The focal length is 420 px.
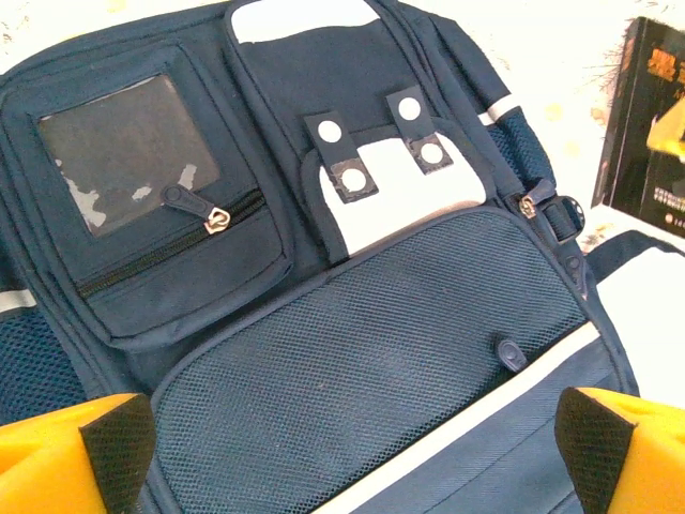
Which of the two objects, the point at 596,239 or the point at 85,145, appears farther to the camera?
the point at 596,239

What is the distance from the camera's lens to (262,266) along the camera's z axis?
9.00 inches

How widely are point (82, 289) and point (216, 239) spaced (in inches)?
2.92

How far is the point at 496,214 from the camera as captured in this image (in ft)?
0.831

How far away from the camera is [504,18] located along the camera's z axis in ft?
1.264

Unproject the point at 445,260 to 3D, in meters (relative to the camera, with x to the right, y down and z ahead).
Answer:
(0.058, 0.002, 0.244)

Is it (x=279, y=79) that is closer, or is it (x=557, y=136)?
(x=279, y=79)

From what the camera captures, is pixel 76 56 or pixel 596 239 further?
pixel 596 239

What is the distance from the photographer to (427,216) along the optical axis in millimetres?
253

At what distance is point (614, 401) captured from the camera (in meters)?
0.081

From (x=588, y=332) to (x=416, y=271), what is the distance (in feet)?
0.342

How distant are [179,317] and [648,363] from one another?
34.3 centimetres

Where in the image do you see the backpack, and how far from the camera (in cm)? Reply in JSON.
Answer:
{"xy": [364, 365], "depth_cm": 21.7}

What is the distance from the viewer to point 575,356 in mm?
231

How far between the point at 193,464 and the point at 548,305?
0.685ft

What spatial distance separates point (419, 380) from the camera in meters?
0.220

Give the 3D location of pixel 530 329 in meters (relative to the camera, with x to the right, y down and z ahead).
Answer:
(0.105, 0.041, 0.237)

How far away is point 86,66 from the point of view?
253 mm
